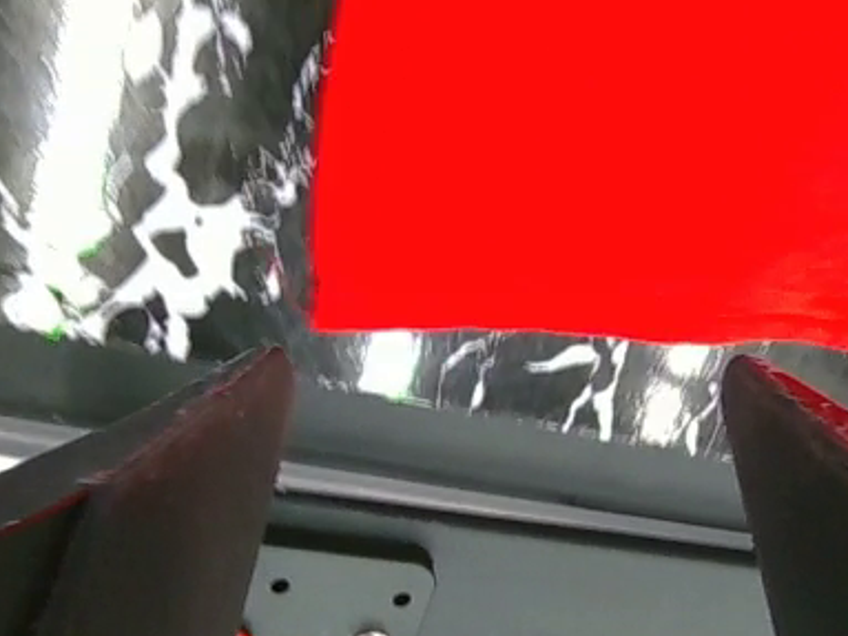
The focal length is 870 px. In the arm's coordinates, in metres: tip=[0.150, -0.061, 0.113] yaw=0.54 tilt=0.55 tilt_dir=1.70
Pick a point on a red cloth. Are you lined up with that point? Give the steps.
Red cloth: at (811, 34)
Spot straight below the gripper: (421, 203)
Error right in the image: about 0.115 m
Error up in the image: about 0.045 m
Image right, in the arm's axes = (cos(yaw), sin(yaw)) = (cos(0.54), sin(0.54)) = (0.858, 0.514)
Image up, in the arm's axes = (-sin(yaw), cos(yaw)) = (-0.514, 0.858)
Move = error right * image right + error up * image up = 0.115 * (0.858, 0.514) + 0.045 * (-0.514, 0.858) = (0.076, 0.098) m
Goal = tip + move = (0.150, -0.061) + (0.076, 0.098) = (0.226, 0.037) m
Length of the move = sqrt(0.076^2 + 0.098^2) = 0.124 m
Lined up (within 0.02 m)? 0.124 >= 0.02, so no
